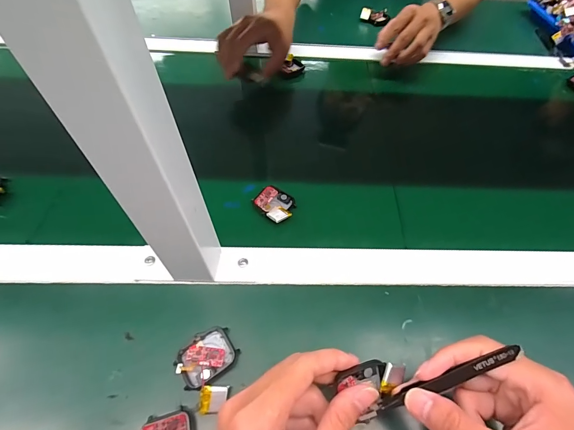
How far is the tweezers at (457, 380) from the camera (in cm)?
22.6
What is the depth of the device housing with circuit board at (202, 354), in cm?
27.6
